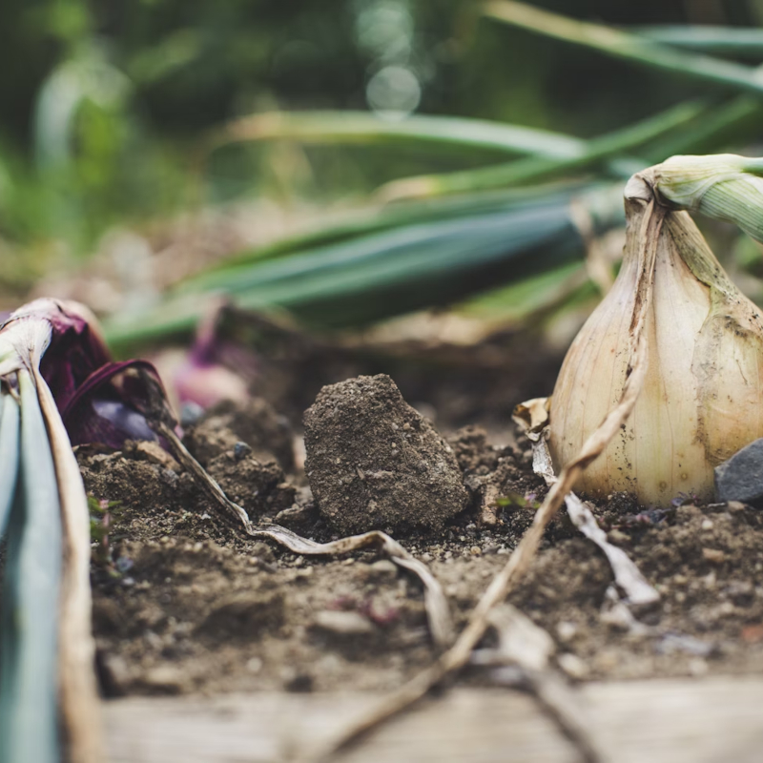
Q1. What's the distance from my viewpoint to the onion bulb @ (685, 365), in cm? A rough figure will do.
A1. 31

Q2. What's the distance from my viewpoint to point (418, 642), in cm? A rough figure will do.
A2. 27

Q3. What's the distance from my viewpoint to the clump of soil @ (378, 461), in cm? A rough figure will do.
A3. 33

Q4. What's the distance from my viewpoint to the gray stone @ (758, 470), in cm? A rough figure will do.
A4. 30

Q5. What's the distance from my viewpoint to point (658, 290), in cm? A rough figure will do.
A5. 32

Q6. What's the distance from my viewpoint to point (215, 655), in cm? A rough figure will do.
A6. 27

